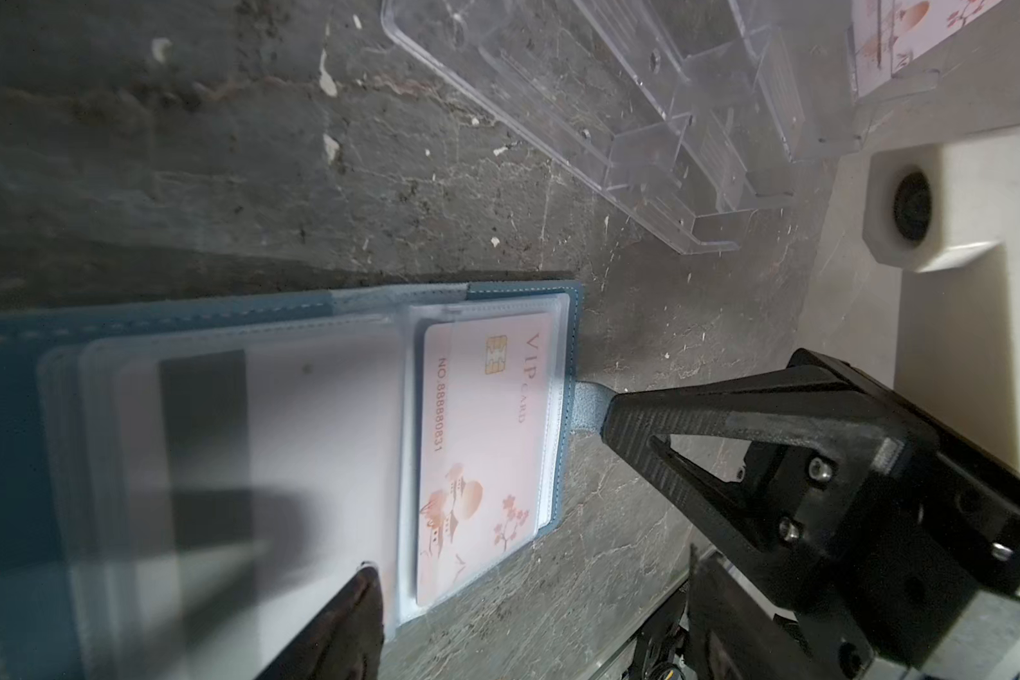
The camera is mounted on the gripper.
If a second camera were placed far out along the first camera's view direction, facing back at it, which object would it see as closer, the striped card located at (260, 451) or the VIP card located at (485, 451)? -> the VIP card
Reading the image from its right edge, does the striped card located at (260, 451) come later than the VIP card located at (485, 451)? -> yes
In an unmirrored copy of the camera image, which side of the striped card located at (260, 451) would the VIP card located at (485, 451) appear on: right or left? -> right
